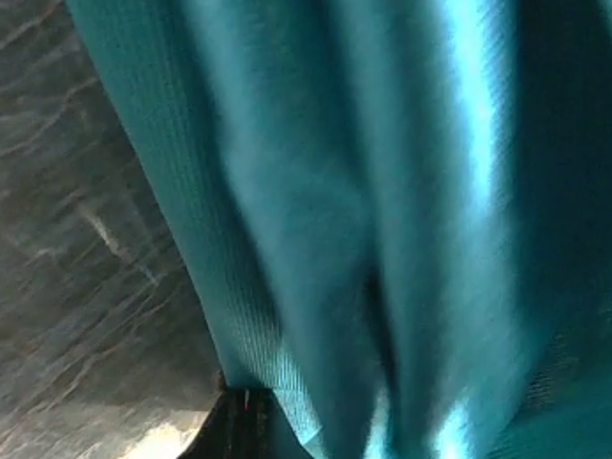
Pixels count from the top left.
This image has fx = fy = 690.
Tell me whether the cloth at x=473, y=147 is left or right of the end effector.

right

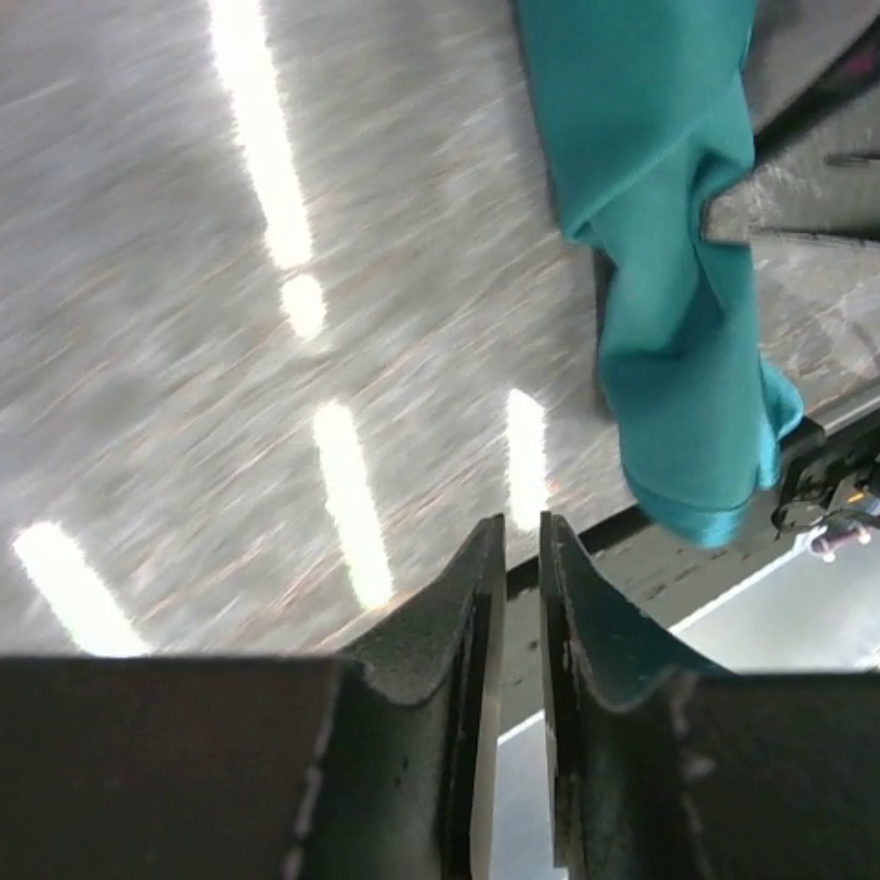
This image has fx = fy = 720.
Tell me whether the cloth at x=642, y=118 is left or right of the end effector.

right

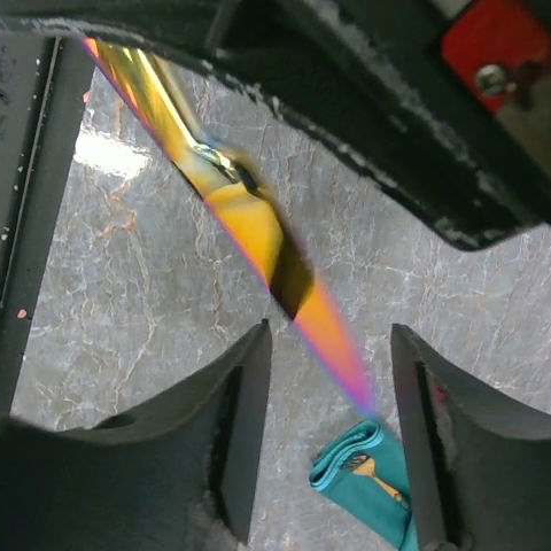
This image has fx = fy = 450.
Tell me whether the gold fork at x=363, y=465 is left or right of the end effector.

right

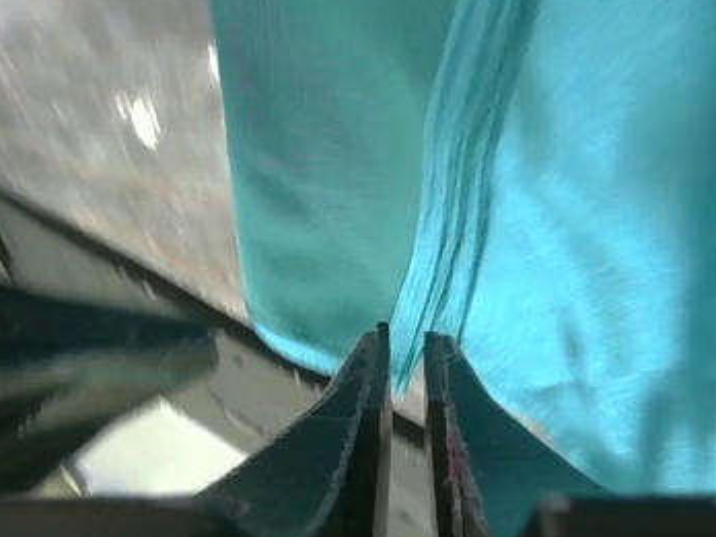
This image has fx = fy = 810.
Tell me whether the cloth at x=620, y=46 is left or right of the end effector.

right

